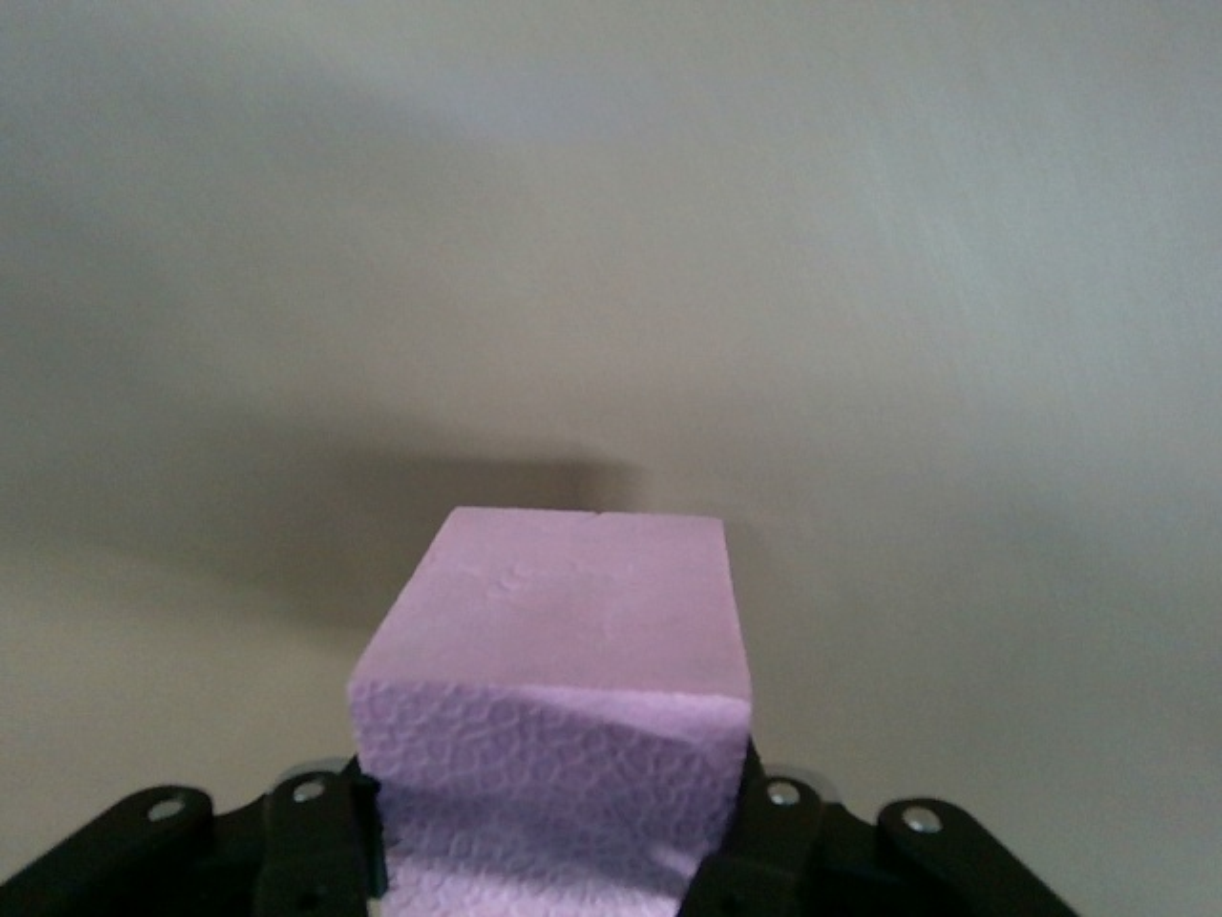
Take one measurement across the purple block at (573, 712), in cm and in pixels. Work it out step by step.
Actual span ≈ 5.8 cm
Edges: (352, 712), (749, 712)
Span in pixels = 749 − 352 = 397 px
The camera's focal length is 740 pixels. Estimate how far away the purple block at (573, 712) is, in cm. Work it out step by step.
Depth = focal length × actual span / span in pixels = 740 × 5.8 / 397 = 10.8 cm
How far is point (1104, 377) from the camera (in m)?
0.19
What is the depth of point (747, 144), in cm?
16.7
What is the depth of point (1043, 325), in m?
0.18
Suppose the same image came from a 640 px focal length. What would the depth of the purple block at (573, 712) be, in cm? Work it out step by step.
Depth = focal length × actual span / span in pixels = 640 × 5.8 / 397 = 9.4 cm
